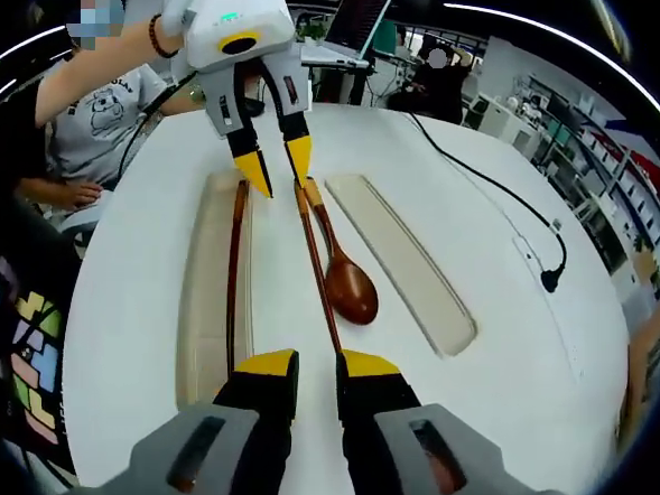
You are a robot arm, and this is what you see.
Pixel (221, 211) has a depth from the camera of 225 millimetres.
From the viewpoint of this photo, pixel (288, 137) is 176 millimetres away.
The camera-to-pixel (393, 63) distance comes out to 1391 millimetres.
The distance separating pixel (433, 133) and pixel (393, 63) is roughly 1512 millimetres.
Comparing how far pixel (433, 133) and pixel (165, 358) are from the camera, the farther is pixel (433, 133).
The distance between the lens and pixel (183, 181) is 247 millimetres.
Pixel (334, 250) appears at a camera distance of 210 millimetres.
